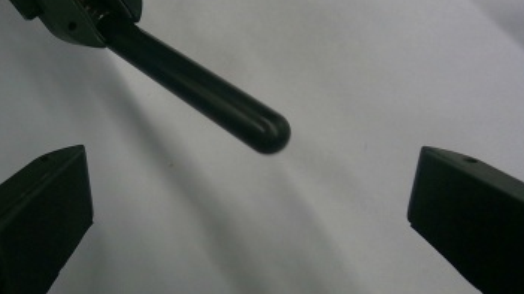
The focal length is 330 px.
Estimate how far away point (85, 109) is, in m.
0.16
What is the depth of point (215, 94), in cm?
9.1
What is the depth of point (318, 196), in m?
0.15
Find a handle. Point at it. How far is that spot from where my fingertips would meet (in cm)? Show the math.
Where the fingertips would meet: pixel (243, 160), depth ~ 11.2 cm
Handle: pixel (256, 124), depth ~ 8.4 cm
Ahead = object depth - fingertip depth = 8.4 - 11.2 = -2.8 cm
Right of the fingertips ~ 0.1 cm
Down from the fingertips ~ -1.1 cm
Total distance = sqrt(ahead**2 + right**2 + down**2) = sqrt((-2.8)**2 + 0.1**2 + (-1.1)**2) = 3.0 cm
